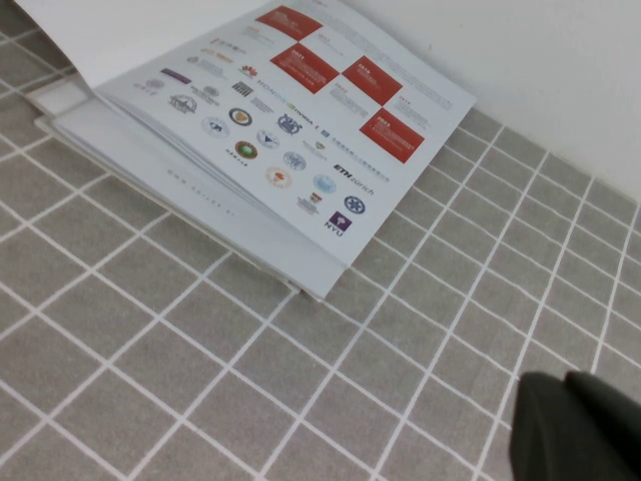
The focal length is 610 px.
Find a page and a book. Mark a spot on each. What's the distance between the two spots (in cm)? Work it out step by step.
Page: pixel (296, 99), depth ≈ 47.4 cm
Book: pixel (278, 122), depth ≈ 44.9 cm
Difference in the image plane ≈ 2.6 cm
Depth difference = 47.4 - 44.9 = 2.5 cm
Total distance = √(difference in the image plane² + depth difference²) = √(2.6² + 2.5²) = 3.6 cm
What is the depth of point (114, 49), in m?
0.431
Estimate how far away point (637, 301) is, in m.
0.484
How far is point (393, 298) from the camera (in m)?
0.404
